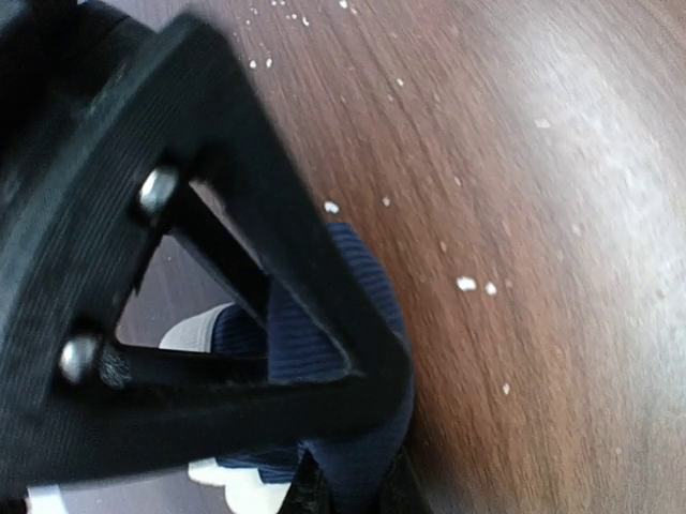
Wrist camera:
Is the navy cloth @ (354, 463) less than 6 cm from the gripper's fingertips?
yes

